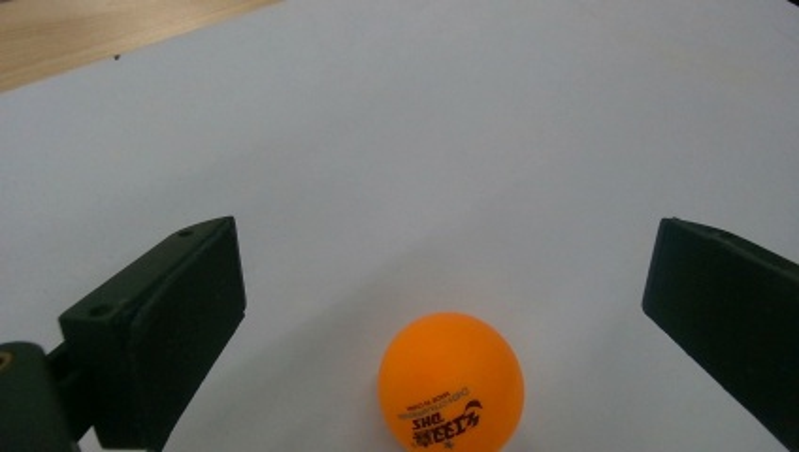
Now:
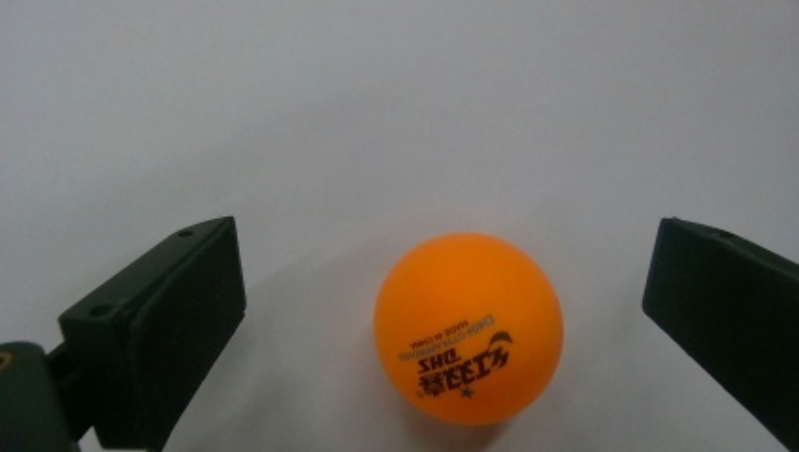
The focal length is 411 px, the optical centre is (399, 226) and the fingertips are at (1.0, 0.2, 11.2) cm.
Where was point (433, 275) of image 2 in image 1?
[424, 352]
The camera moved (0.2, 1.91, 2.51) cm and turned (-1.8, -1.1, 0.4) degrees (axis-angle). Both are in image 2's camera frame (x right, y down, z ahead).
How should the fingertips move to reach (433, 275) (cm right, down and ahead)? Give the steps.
Match in image 1: (424, 352)
Lens distortion: small
With the camera's turn undone = (424, 352) rotated by (1.8, 1.1, -0.4) degrees = (432, 338)
Disparity in y = 338 − 275 = 63 px
Pixels from centre = 338 − 226 = 112 px
Depth = (focal length × move down − pixels from centre × move ahead) ÷ disparity = (411 × 1.91 − 112 × 2.51) ÷ 63 = (785.01 − 281.12) ÷ 63 = 503.89 ÷ 63 = 8.0 cm
Right of the camera = (x − centre x) × depth ÷ focal length = (433 − 399) × 8.0 ÷ 411 = 0.7 cm
Down from the camera = (y − centre y) × depth ÷ focal length = (275 − 226) × 8.0 ÷ 411 = 1.0 cm
Offset = (right, down, depth) − fingertips = (0.7, 1.0, 8.0) − (1.0, 0.2, 11.2) = (-0.3, 0.8, -3.2) cm
Would the fingertips close on that exact spot? maybe
